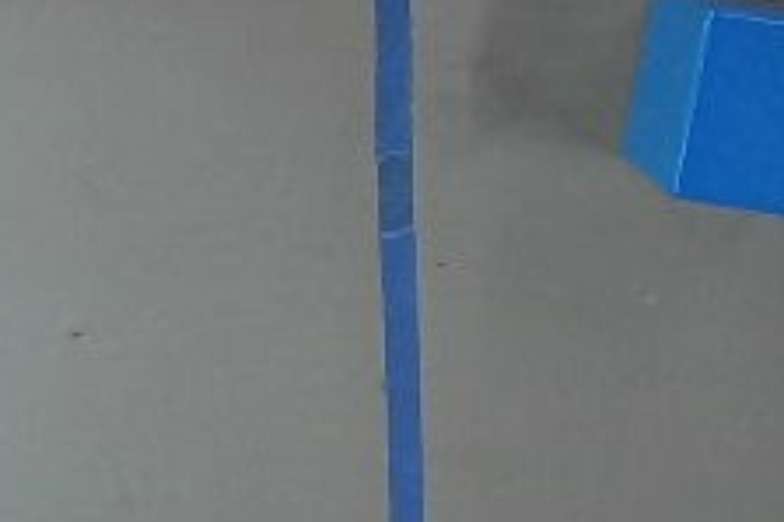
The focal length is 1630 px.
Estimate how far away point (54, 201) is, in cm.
45.9
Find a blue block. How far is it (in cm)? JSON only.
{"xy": [757, 113], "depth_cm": 40.2}
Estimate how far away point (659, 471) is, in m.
0.470
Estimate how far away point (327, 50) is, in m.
0.452
